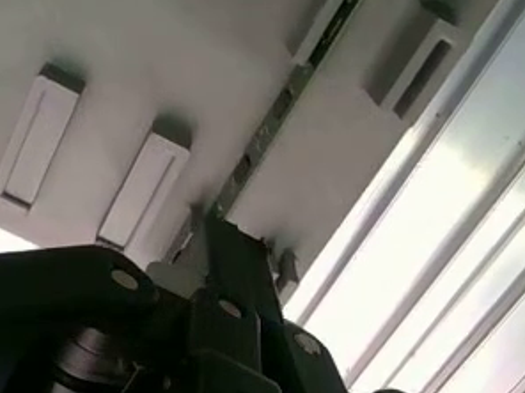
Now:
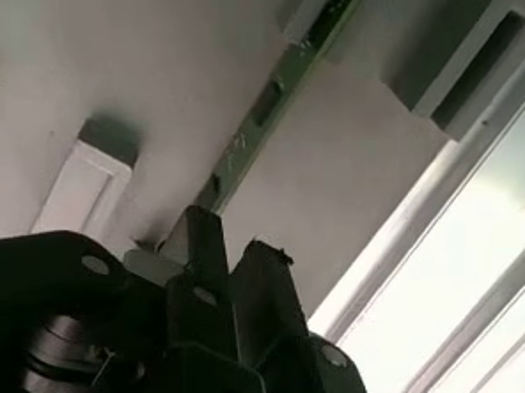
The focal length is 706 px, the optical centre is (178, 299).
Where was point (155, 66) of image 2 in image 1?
[204, 80]
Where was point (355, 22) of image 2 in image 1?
[341, 47]
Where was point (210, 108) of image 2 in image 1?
[242, 108]
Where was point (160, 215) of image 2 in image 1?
[207, 185]
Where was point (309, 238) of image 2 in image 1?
[313, 200]
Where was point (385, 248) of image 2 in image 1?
[369, 206]
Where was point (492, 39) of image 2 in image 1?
[431, 58]
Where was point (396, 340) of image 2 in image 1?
[380, 276]
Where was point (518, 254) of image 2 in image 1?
[466, 208]
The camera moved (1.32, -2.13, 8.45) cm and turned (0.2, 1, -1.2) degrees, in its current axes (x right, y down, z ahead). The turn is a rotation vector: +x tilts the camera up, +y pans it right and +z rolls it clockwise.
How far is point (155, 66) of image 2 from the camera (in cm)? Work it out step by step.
Same point in image 1: (204, 80)
Lens distortion: small
With the camera's turn undone = (204, 80) rotated by (-0.2, -1, 1.2) degrees = (196, 83)
Disparity in x = 196 − 155 = 41 px
Pixels from centre = 196 − 178 = 18 px
Depth = (focal length × move right − pixels from centre × move ahead) ÷ disparity = (706 × 1.32 − 18 × 8.45) ÷ 41 = (931.92 − 152.1) ÷ 41 = 779.82 ÷ 41 = 19.0 cm
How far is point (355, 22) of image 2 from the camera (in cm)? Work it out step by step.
Same point in image 1: (341, 47)
Lens distortion: small
With the camera's turn undone = (341, 47) rotated by (-0.2, -1, 1.2) degrees = (333, 54)
Disparity in y = 54 − 22 = 32 px
Pixels from centre = 54 − 299 = -245 px
Depth = (focal length × move down − pixels from centre × move ahead) ÷ disparity = (706 × (-2.13) − (-245) × 8.45) ÷ 32 = (-1503.78 − (-2070.25)) ÷ 32 = 566.47 ÷ 32 = 17.7 cm
